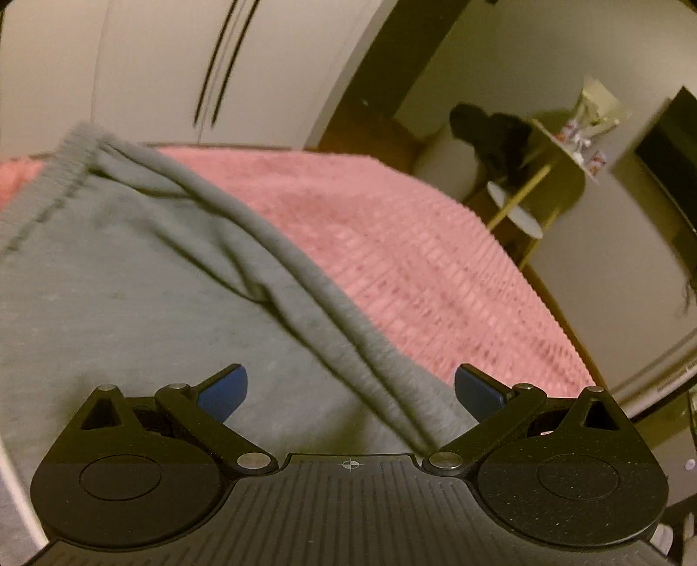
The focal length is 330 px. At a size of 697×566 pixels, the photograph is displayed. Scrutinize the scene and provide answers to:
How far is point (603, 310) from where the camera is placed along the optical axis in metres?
1.444

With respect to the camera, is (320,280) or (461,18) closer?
(320,280)

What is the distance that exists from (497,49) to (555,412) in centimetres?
240.7

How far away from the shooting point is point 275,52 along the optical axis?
33.76 inches

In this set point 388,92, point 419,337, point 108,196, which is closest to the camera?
point 108,196

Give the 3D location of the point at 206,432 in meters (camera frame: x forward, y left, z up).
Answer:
(0.069, 0.035, -0.035)

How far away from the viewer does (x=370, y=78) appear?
7.259 ft

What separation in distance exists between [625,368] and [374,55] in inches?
110.75

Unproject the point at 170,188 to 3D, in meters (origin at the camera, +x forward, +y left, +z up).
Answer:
(0.208, 0.134, 0.075)

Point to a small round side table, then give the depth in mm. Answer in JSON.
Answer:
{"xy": [562, 147], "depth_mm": 1137}

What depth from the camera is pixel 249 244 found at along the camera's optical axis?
0.693 feet

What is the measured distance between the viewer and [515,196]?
136.8 cm

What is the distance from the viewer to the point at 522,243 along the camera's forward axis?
1712 mm

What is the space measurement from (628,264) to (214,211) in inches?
76.63

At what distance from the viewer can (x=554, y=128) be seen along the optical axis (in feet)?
4.809

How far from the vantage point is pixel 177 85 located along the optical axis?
767 millimetres

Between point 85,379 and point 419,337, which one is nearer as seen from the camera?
point 85,379

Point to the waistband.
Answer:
(65,165)

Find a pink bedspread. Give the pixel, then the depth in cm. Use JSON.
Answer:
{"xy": [392, 243], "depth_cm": 31.5}

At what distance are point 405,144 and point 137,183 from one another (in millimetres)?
2162
